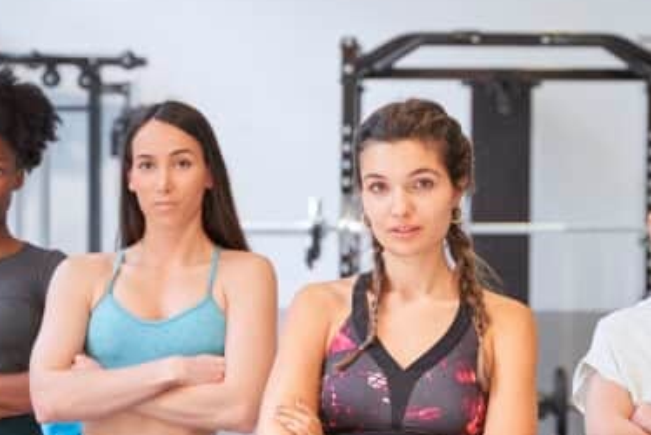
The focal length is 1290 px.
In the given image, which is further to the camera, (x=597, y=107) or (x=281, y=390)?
(x=597, y=107)

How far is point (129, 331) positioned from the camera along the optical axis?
8.15 ft

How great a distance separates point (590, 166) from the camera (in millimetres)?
5799

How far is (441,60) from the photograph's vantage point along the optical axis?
5814 millimetres

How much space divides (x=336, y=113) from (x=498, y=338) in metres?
3.91

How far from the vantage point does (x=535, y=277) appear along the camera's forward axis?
19.2 feet

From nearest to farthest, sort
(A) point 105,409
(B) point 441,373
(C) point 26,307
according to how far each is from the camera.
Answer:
(B) point 441,373, (A) point 105,409, (C) point 26,307

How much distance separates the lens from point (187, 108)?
100 inches

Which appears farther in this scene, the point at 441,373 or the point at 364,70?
the point at 364,70

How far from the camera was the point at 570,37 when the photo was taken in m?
4.77

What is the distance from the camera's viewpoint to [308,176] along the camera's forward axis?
5.92 meters

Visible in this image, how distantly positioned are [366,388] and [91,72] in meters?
3.64

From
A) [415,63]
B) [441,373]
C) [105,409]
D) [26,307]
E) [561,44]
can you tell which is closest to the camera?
[441,373]

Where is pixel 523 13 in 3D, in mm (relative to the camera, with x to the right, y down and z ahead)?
(904, -936, 5830)

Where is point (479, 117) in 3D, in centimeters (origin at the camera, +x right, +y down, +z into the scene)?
(62, -40, 511)

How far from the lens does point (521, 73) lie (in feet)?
16.4

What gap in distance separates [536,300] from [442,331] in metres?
3.90

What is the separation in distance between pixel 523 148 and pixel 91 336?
9.60ft

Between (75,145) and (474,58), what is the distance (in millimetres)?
1869

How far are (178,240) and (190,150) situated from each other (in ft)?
0.59

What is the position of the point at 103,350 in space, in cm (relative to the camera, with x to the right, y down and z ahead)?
(-42, 25, 249)

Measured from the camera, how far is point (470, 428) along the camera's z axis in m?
2.00

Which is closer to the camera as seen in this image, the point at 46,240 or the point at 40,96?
the point at 40,96
